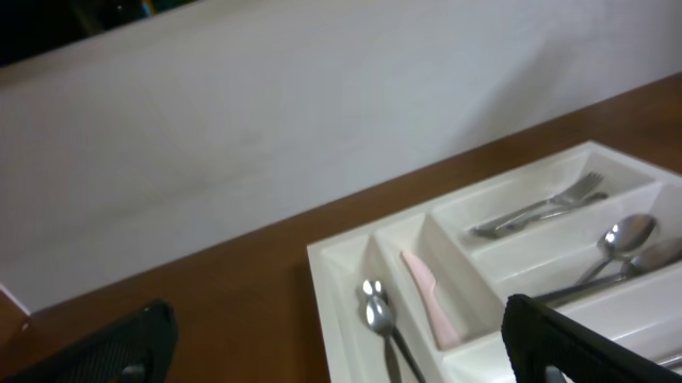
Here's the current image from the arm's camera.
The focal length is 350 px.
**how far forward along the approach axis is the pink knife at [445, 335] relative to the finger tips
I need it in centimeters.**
18.4 cm

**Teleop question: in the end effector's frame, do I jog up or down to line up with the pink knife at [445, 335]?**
down

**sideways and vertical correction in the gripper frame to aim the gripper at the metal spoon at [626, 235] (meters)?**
0.316 m to the right; 0.138 m down

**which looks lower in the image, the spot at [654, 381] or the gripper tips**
the spot at [654, 381]

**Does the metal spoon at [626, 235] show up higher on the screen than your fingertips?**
yes

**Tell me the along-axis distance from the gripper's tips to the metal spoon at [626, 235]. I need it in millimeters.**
251 mm

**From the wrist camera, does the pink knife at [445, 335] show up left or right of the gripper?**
right

